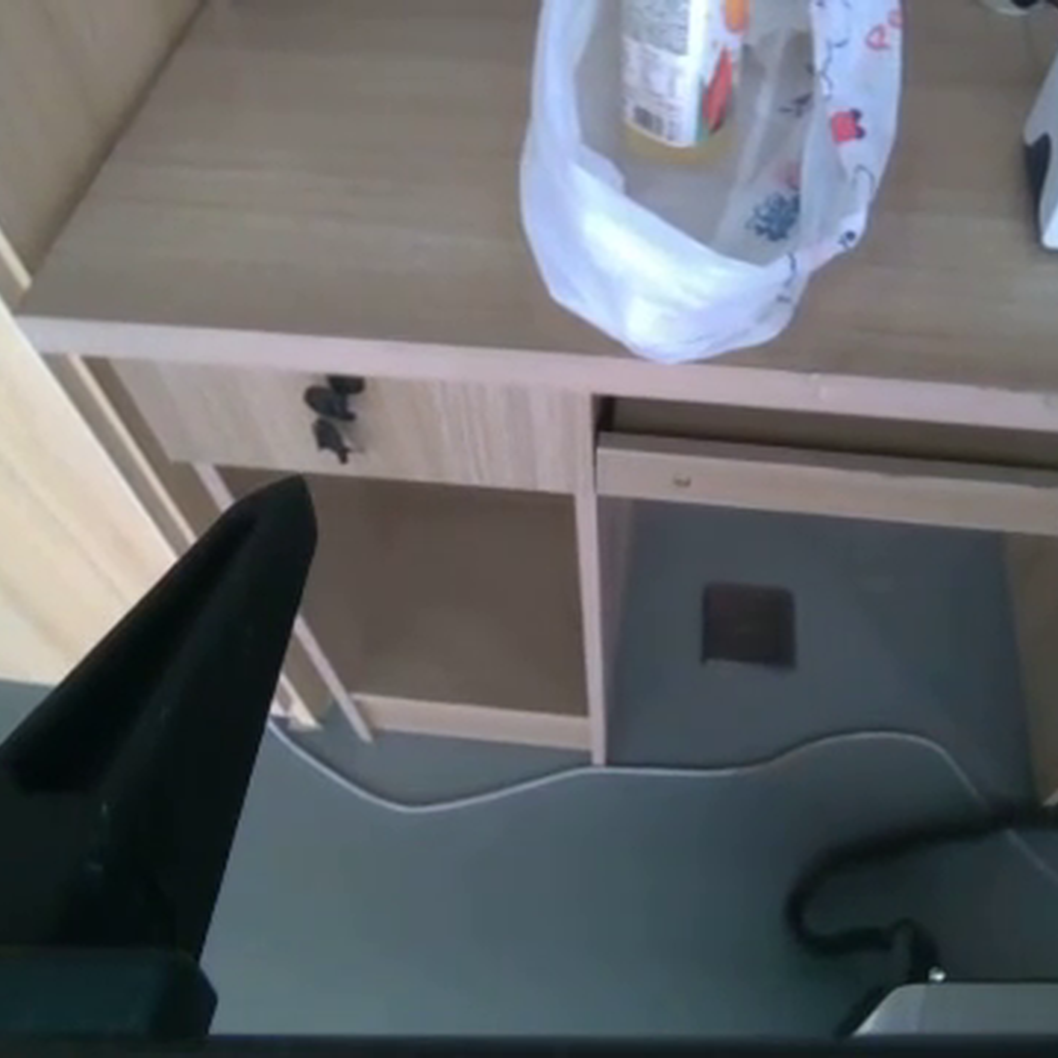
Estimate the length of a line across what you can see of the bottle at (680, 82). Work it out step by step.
True span ≈ 6.9 cm
Opposite edges: (624, 82), (739, 82)
Span in pixels = 739 - 624 = 115 px
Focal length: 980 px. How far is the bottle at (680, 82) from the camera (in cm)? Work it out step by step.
Distance from the camera = focal length × true span / span in pixels = 980 × 6.9 / 115 = 58.8 cm
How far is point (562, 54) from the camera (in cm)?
48.6
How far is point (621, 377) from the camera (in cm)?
53.4
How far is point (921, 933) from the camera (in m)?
1.022
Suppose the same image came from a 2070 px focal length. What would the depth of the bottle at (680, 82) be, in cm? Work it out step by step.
Distance from the camera = focal length × true span / span in pixels = 2070 × 6.9 / 115 = 124.2 cm
